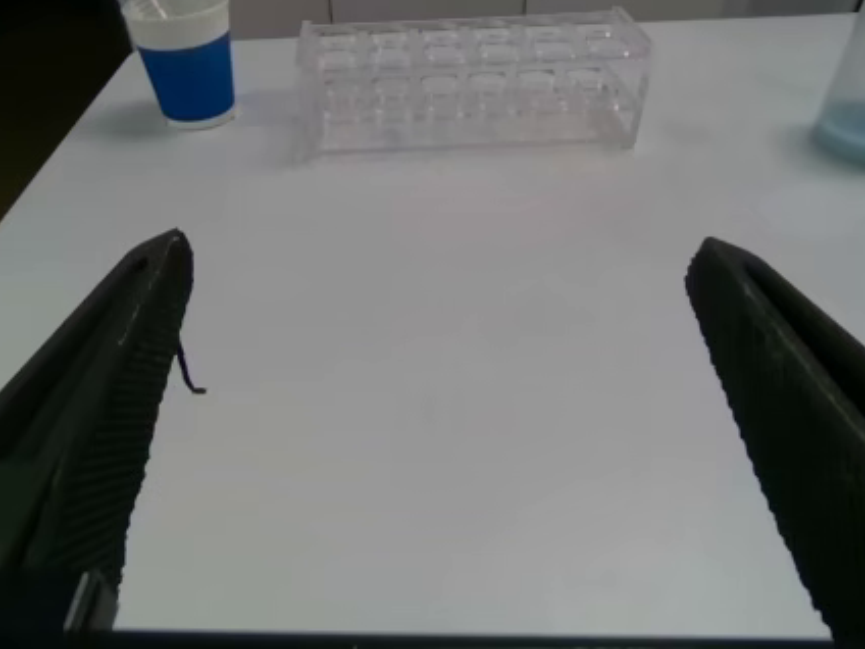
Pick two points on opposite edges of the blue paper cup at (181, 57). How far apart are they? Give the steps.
Actual size: about 6.3 cm
Edges: (144, 60), (230, 54)
Apparent size = sqrt((230 - 144)^2 + (60 - 54)^2) = 86 px
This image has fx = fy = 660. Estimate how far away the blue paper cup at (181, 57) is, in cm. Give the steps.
Depth = focal length * actual size / apparent size = 660 * 6.3 / 86 = 48.3 cm
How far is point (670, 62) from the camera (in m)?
0.582
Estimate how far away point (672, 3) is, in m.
1.216
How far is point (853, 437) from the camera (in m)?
0.076
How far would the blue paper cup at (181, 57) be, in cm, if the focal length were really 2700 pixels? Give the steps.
Depth = focal length * actual size / apparent size = 2700 * 6.3 / 86 = 197.8 cm
